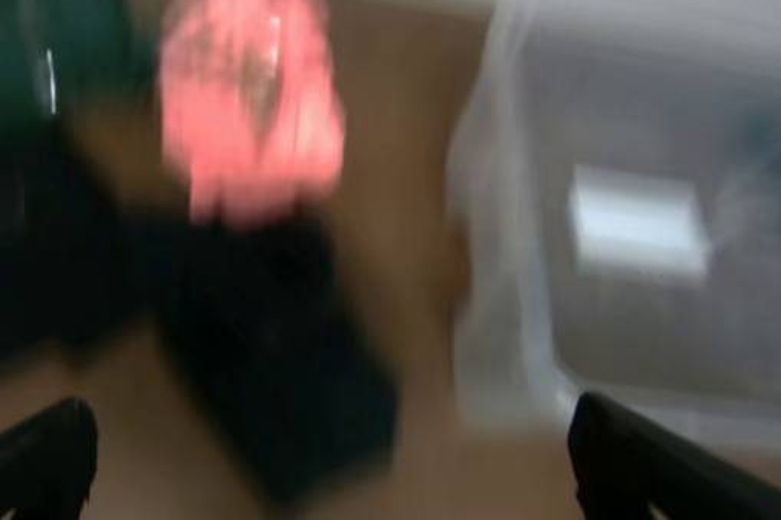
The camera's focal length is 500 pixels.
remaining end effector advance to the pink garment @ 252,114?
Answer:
11.4 in
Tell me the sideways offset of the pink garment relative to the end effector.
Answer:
Left by 2.0 in
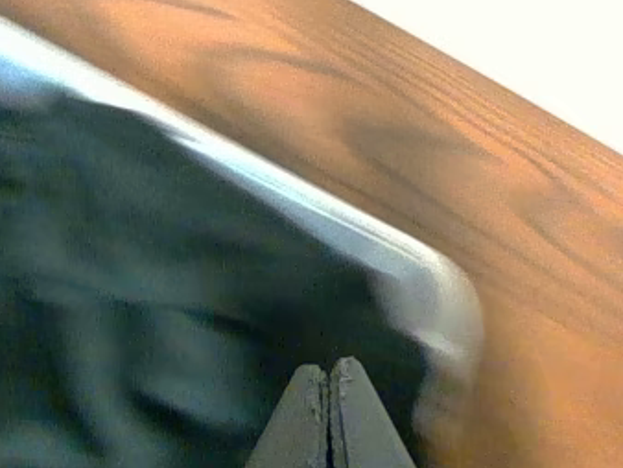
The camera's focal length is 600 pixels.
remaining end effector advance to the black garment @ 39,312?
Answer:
3.9 in
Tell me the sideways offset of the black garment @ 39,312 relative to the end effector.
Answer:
Left by 4.0 in
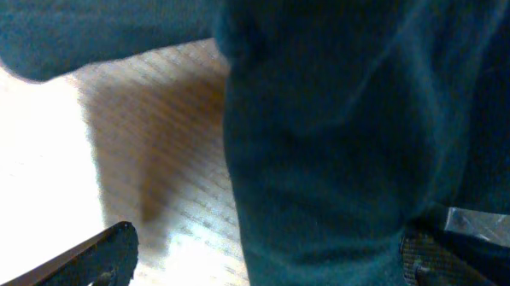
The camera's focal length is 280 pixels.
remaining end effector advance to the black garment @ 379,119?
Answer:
0.5 in
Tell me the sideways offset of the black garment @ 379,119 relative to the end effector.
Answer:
Right by 1.5 in
